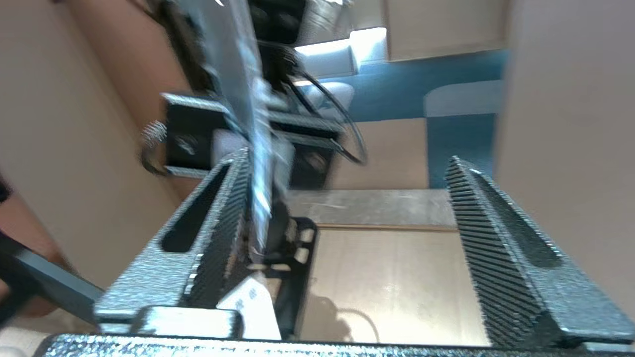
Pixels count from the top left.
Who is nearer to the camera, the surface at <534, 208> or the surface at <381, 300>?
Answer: The surface at <534, 208>.
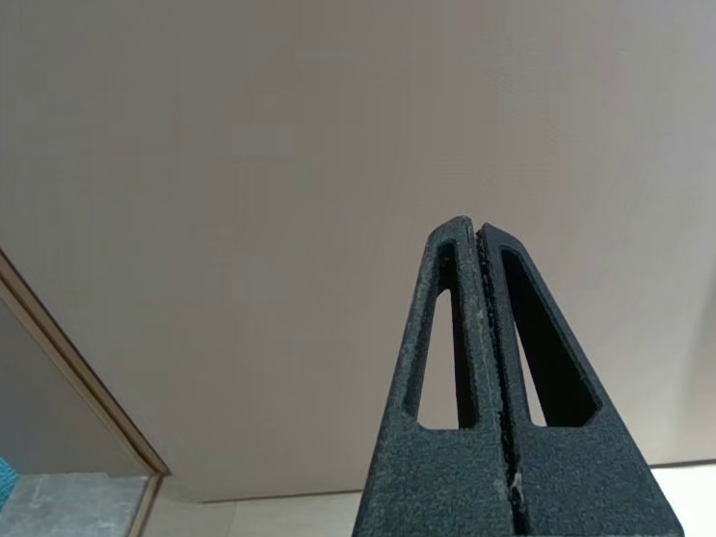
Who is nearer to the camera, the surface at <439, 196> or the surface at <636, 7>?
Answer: The surface at <636, 7>.
